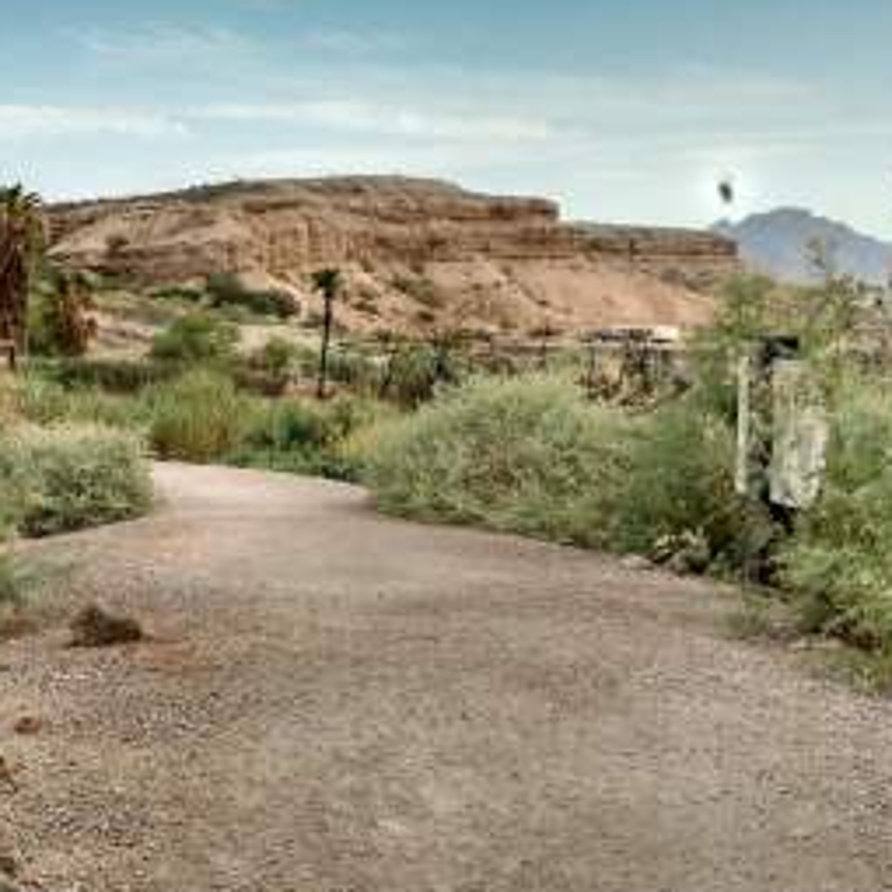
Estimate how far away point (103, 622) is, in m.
8.102
